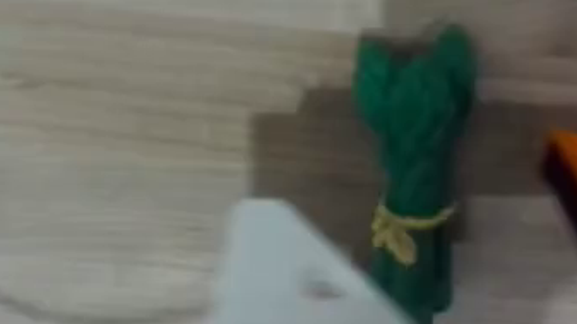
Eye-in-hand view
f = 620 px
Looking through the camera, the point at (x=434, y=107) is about 0.16 m away.
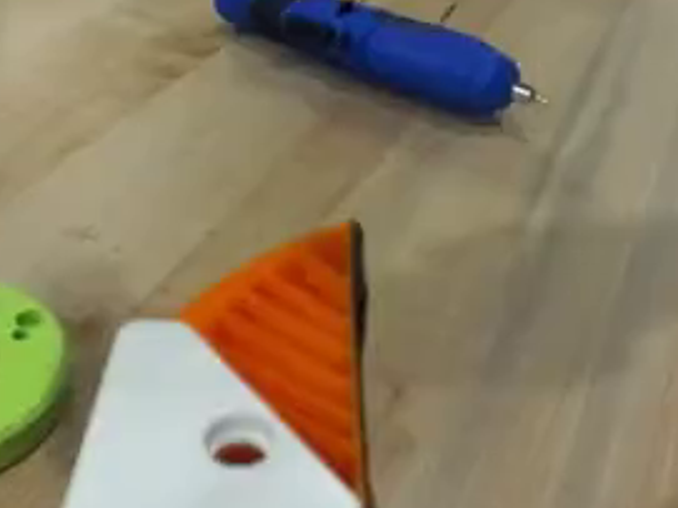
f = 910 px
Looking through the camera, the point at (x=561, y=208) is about 0.50 m away.
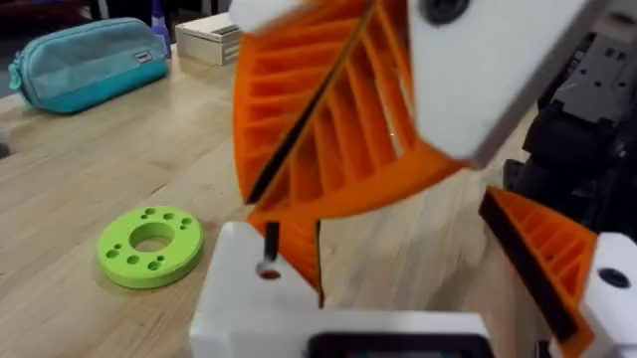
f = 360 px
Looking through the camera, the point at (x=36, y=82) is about 0.47 m away.
